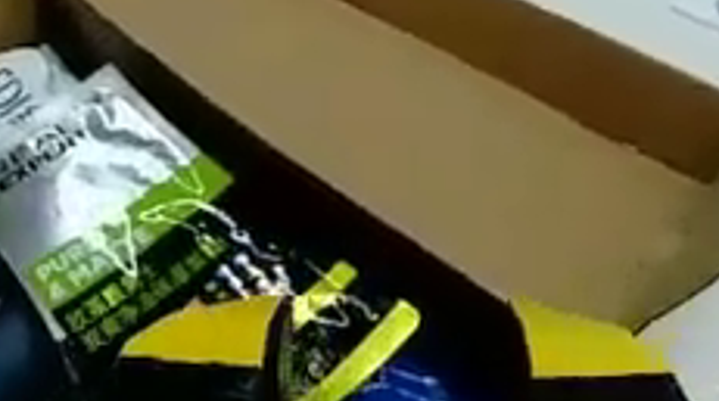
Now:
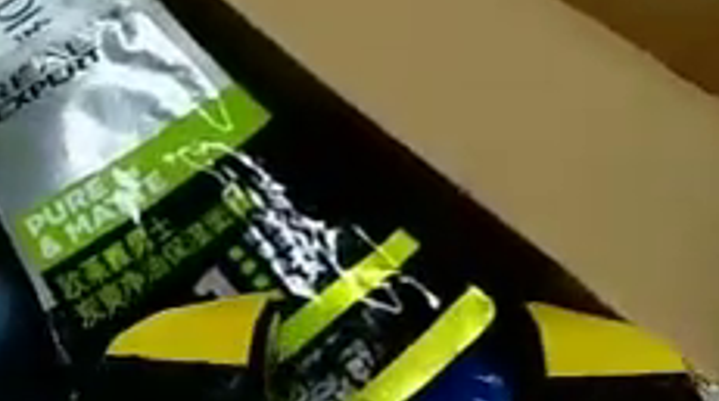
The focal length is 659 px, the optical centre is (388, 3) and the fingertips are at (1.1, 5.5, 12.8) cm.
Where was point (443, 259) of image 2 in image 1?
[379, 282]
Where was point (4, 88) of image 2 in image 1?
[5, 164]
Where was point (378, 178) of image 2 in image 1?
[328, 225]
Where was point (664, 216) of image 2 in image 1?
[561, 240]
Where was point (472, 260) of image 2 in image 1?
[403, 282]
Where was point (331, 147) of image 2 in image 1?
[287, 201]
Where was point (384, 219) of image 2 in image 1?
[330, 254]
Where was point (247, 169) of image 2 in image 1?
[217, 221]
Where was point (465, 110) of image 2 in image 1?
[393, 166]
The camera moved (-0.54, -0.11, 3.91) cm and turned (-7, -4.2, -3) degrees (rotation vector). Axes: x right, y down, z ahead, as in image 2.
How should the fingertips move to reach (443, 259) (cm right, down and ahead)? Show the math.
Same point in image 1: (379, 282)
Lens distortion: too large to triangulate
Estimated depth ≈ 13.6 cm
Right of the camera ≈ 1.2 cm
Down from the camera ≈ 5.6 cm
From the fingertips = (right, down, depth) - fingertips = (1.2, 5.6, 13.6) - (1.1, 5.5, 12.8) = (0.1, 0.1, 0.8) cm
Between the fingers? maybe
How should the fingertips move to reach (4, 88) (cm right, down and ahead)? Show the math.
Same point in image 1: (5, 164)
Lens distortion: too large to triangulate
Estimated depth ≈ 17.5 cm
Right of the camera ≈ -11.7 cm
Down from the camera ≈ 2.6 cm
From the fingertips = (right, down, depth) - fingertips = (-11.7, 2.6, 17.5) - (1.1, 5.5, 12.8) = (-12.8, -2.9, 4.7) cm
Between the fingers? no
